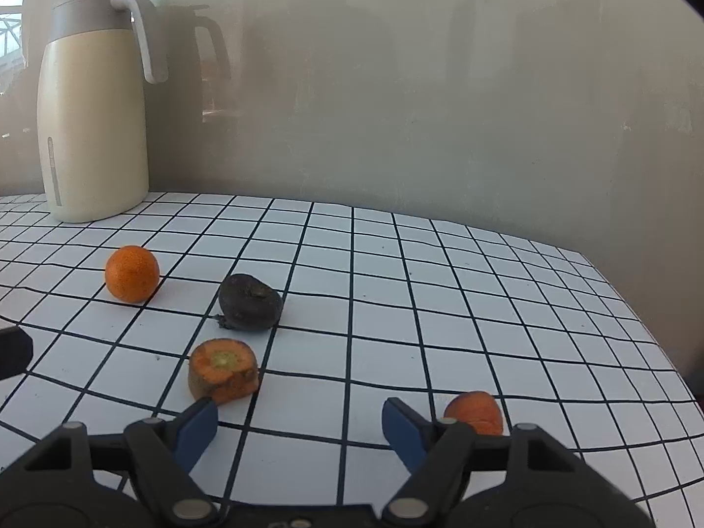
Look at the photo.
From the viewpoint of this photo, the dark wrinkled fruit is 214mm away.
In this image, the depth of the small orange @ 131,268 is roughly 223mm.
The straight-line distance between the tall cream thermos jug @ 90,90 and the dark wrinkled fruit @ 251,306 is 296mm.
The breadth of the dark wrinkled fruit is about 38mm.
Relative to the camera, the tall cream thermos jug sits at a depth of 273mm.
